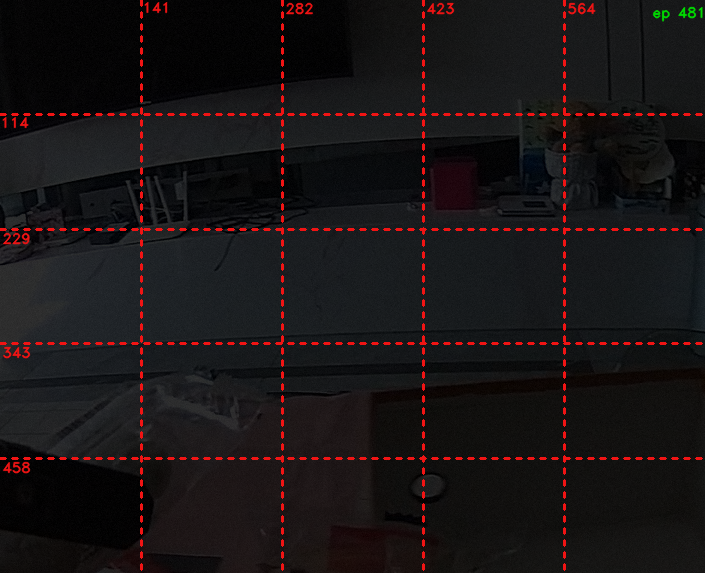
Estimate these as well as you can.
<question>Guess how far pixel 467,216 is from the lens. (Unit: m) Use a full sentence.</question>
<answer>Seen from the camera, pixel 467,216 lies at a depth of 1.79 meters.</answer>
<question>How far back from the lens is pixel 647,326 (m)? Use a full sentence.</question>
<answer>The z-distance from the camera to pixel 647,326 is 1.73 meters.</answer>
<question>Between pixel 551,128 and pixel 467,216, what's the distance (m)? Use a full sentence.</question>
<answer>distance from pixel 551,128 to pixel 467,216 is roughly 0.36 meters</answer>
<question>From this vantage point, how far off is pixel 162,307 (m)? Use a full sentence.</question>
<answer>The camera is separated from pixel 162,307 by 1.92 meters.</answer>
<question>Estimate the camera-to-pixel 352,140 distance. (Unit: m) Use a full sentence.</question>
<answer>Pixel 352,140 has a depth from the camera of 1.96 meters.</answer>
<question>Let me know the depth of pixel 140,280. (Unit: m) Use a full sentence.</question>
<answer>Along the camera's viewing axis, pixel 140,280 is 1.90 meters out.</answer>
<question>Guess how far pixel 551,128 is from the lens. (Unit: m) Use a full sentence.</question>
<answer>The distance from the camera to pixel 551,128 is 1.82 meters.</answer>
